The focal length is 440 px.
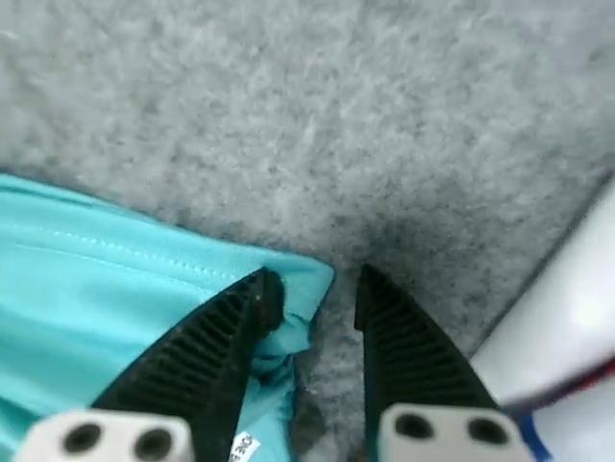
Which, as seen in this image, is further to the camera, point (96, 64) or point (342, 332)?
point (342, 332)

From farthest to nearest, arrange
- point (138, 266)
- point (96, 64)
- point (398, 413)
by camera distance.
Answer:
1. point (138, 266)
2. point (96, 64)
3. point (398, 413)

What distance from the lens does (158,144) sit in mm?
107

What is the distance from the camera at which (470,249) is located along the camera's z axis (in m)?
0.12

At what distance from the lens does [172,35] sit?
9.5cm

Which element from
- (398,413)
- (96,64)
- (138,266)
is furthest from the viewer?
(138,266)

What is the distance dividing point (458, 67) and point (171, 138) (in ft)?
0.22

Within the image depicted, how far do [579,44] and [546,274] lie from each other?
54mm

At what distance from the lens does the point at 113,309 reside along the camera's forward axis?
124 millimetres

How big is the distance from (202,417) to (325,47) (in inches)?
3.06

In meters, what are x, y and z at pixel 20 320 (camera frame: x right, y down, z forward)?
(-0.083, 0.028, 0.129)

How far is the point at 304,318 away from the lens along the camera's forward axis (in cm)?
12.4

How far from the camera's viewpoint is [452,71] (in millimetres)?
94

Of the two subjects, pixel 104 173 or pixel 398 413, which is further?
pixel 104 173

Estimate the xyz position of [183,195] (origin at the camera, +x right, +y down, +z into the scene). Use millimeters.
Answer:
(-31, -8, 114)

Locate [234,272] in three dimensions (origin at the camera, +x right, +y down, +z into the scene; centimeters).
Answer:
(-1.8, 1.3, 12.0)

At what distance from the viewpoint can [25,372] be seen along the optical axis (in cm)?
13.3

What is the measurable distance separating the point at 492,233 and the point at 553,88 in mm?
37

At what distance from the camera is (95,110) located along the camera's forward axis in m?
0.10

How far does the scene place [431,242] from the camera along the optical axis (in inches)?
4.57

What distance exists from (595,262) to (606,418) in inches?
1.31

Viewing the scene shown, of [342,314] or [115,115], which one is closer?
[115,115]

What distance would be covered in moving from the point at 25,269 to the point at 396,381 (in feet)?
0.34
